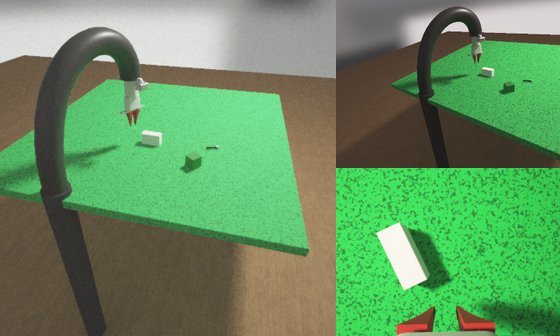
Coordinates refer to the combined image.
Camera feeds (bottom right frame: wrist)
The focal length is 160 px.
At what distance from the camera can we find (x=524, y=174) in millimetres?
232

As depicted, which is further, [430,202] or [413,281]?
[430,202]

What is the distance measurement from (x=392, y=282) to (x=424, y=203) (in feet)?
0.402

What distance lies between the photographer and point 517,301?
0.232 m

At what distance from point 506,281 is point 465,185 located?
0.505 ft

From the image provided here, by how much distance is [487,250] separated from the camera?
0.230 meters

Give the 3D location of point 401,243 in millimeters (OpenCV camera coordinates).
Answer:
(-54, -9, 180)

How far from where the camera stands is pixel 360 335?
221mm

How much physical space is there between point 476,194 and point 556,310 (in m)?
0.208

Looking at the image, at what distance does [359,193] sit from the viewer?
22.1 cm

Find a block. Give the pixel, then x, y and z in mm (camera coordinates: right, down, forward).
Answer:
(403,255), at (-51, 4, 180)

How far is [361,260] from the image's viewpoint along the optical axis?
221mm

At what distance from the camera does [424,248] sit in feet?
0.740

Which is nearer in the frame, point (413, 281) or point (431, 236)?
point (413, 281)

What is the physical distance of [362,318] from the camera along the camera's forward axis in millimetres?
221

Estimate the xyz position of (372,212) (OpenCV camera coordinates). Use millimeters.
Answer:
(-108, -57, 222)

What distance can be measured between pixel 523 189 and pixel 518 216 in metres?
0.040
